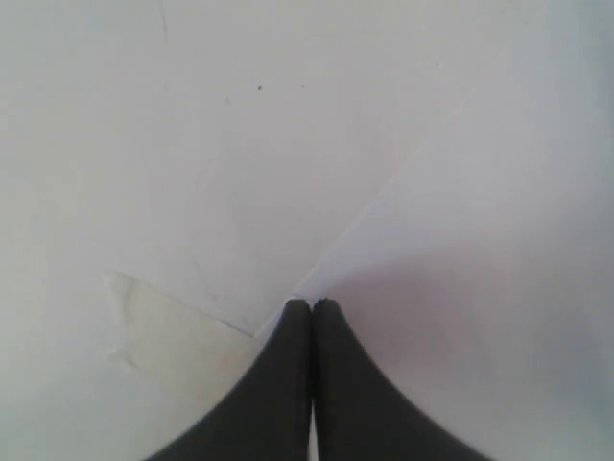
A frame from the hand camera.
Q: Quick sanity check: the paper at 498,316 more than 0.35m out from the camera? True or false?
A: False.
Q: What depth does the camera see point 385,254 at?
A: The depth is 0.135m.
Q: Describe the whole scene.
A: A dark, pointed gripper tip reaches in from the bottom over a whitish surface with a few small dark specks. A thin, pale sheet with a straight diagonal edge covers the right side, and a beige, tape-like patch lies at the lower left. There is a blurry teal tint along the right edge.
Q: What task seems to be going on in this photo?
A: The gripper seems to be working at or near the edge of a thin, pale sheet, though the exact goal isn't clear.
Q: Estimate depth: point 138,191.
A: Roughly 0.121m.
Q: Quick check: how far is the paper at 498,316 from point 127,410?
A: Estimated: 0.105m.
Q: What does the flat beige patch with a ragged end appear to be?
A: It appears to be a piece of masking tape.
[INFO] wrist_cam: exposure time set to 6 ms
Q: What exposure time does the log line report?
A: The log line reports an exposure time of 6 ms.
